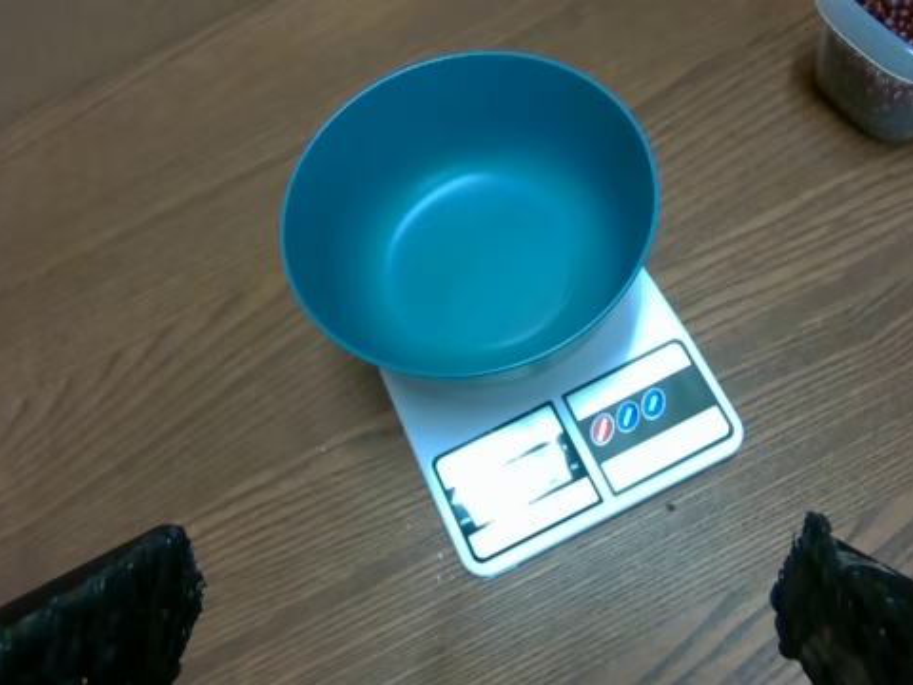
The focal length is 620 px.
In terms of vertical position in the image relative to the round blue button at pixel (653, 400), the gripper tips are further down.
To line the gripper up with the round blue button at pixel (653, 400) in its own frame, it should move 7.7 centimetres right and 9.0 centimetres down.
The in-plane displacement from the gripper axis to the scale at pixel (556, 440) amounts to 2.8 centimetres right and 10.8 centimetres down.
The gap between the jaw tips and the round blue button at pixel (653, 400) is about 22.9 centimetres.
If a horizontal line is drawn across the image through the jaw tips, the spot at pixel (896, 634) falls below it.
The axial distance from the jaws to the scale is 18.6 centimetres.
